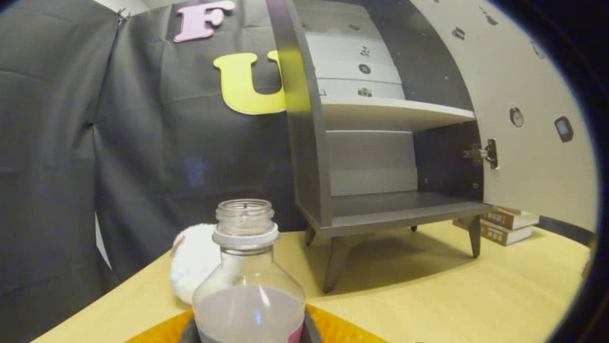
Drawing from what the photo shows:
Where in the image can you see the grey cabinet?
(310, 117)

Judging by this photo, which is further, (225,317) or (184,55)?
(184,55)

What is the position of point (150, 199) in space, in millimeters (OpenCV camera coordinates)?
(-530, 101, 675)

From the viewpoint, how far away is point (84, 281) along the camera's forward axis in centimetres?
42.1

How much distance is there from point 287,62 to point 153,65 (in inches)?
25.97

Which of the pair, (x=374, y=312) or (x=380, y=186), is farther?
(x=380, y=186)

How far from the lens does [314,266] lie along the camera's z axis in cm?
46.9

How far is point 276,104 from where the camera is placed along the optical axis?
75.7 centimetres

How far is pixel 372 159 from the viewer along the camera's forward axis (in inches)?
24.74

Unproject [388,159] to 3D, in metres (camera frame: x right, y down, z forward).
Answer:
(0.242, -0.045, 0.638)

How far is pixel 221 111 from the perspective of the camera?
0.736m

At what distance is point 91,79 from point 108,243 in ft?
2.593

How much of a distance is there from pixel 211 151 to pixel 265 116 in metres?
0.228

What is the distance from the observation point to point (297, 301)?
10.0 centimetres

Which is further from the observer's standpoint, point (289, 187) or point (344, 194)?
point (289, 187)

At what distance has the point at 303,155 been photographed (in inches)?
17.41

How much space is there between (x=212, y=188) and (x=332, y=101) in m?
0.551

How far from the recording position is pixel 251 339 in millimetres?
78

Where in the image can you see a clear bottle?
(249,328)
